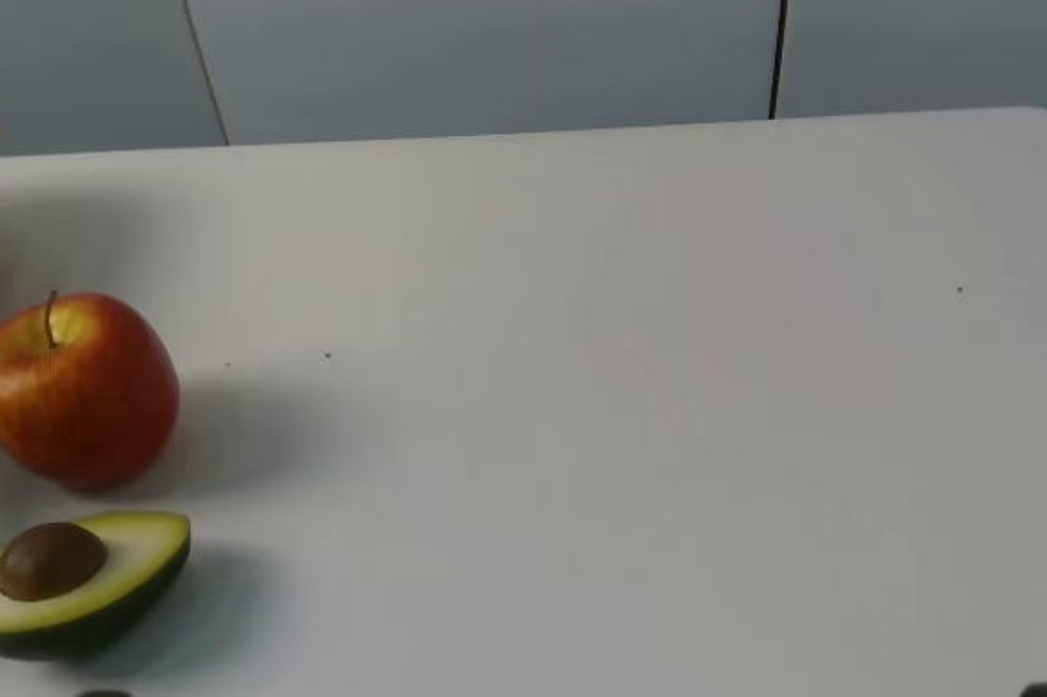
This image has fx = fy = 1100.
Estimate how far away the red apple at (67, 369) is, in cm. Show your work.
Actual span ≈ 8.4 cm
Edges: (34, 307), (126, 482)
Span in pixels = √((126 − 34)² + (482 − 307)²) = 198 px
Distance = focal length × actual span ÷ span in pixels = 1100 × 8.4 ÷ 198 = 46.7 cm
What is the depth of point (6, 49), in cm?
85.6
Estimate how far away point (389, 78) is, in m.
0.846
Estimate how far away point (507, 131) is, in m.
0.874
